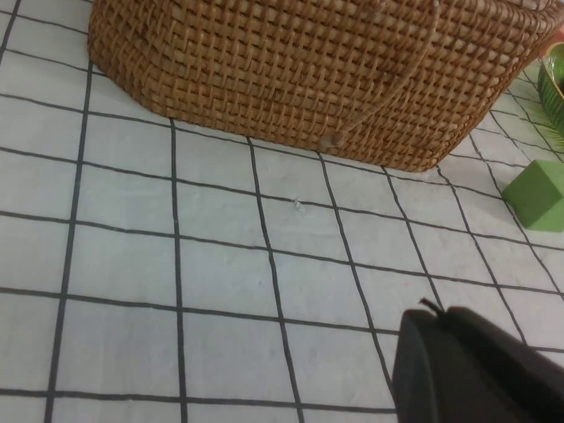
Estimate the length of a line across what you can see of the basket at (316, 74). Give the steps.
Real span ≈ 23.0 cm
Edges: (108, 77), (514, 77)
Apparent span = 514 - 108 = 406 px
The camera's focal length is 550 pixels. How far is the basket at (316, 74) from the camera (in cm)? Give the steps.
Distance from the camera = focal length · real span / apparent span = 550 · 23.0 / 406 = 31.2 cm
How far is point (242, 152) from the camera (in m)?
0.324
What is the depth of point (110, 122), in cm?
30.3
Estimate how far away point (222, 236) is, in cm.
27.2
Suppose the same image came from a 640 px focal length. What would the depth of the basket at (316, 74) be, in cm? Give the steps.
Distance from the camera = focal length · real span / apparent span = 640 · 23.0 / 406 = 36.3 cm
